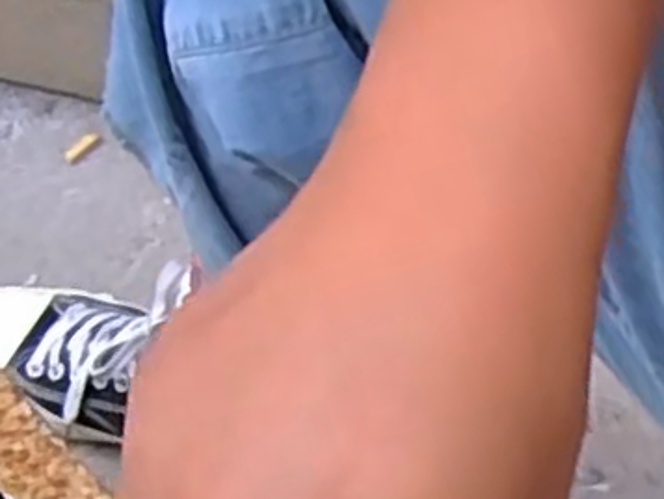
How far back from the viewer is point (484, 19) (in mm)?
229

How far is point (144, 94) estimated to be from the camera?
460 millimetres

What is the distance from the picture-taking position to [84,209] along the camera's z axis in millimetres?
823

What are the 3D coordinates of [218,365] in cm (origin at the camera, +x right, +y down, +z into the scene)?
(-2.1, 2.1, 21.2)

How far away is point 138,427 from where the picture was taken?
220 millimetres

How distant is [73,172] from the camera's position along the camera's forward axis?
33.20 inches

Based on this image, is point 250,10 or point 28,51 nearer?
point 250,10

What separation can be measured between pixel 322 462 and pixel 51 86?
73.3 cm

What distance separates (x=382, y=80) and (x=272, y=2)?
15.8cm

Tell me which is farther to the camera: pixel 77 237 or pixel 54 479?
pixel 77 237

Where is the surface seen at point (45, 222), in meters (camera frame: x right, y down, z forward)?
(-0.202, -0.019, 0.812)

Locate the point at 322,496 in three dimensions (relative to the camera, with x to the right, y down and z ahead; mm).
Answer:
(-1, 41, 192)

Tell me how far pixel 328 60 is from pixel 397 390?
208mm

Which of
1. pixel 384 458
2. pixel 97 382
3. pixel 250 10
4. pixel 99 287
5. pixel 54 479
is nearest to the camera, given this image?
pixel 384 458

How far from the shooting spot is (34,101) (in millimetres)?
874

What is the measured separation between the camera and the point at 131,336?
2.103 feet

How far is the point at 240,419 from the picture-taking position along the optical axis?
0.201 meters

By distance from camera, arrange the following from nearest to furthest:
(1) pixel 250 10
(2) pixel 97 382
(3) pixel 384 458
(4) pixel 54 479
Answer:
(3) pixel 384 458, (1) pixel 250 10, (4) pixel 54 479, (2) pixel 97 382

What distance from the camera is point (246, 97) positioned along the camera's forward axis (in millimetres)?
396

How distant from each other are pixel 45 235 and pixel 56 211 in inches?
0.95

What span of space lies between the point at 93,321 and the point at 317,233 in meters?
0.489

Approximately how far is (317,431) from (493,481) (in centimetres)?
3.1

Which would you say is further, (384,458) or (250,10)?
(250,10)
